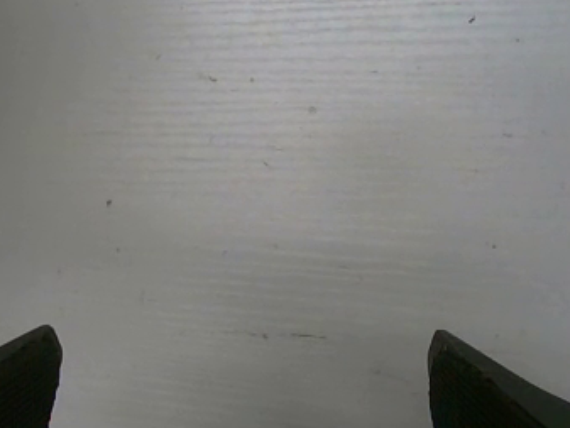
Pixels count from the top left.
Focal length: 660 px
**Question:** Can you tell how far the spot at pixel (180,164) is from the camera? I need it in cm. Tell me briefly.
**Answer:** Measured from the camera, the spot at pixel (180,164) is 24.2 centimeters away.

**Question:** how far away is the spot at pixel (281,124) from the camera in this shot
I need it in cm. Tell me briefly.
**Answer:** The camera sees the spot at pixel (281,124) at a depth of 23.6 centimeters.

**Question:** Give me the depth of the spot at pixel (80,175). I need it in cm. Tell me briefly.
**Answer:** The distance from the camera to the spot at pixel (80,175) is 24.7 centimeters.

